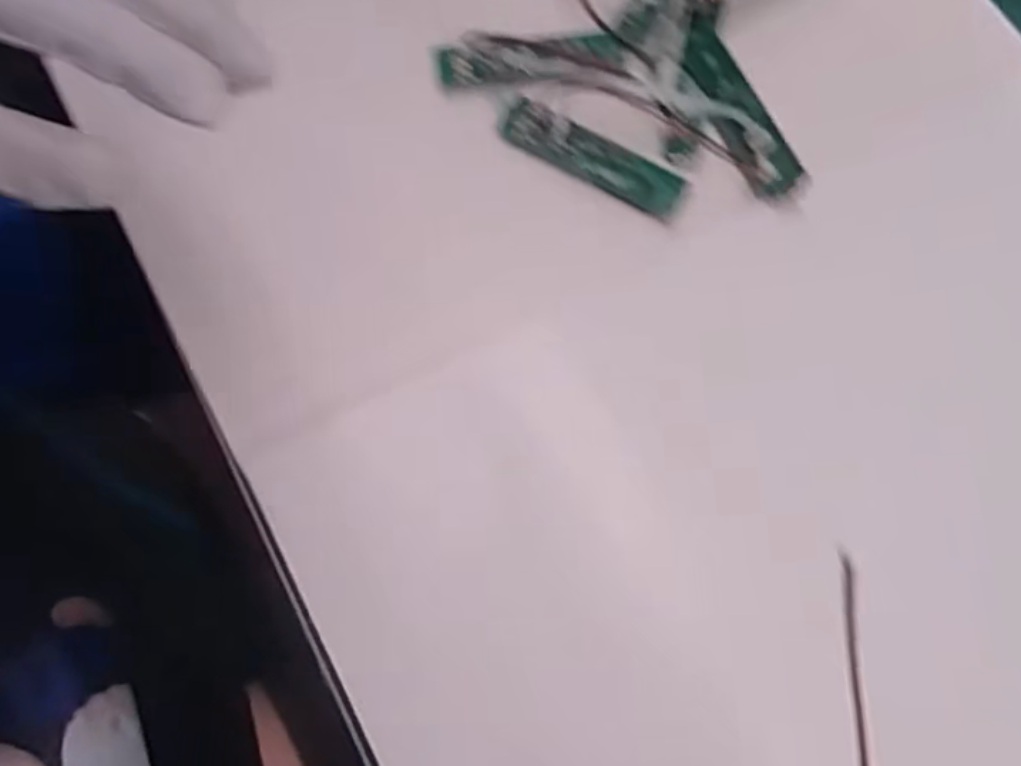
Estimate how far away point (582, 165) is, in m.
0.353
